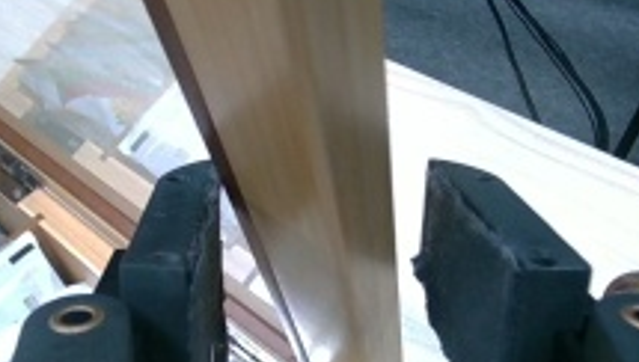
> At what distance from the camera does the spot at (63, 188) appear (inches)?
9.4
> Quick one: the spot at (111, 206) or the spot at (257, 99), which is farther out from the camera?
spot at (111, 206)
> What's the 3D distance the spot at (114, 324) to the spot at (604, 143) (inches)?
52.8
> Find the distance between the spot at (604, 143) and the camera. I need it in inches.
50.3
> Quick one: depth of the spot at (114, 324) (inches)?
2.6
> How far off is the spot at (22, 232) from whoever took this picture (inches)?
9.8
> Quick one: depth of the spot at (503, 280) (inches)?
2.9
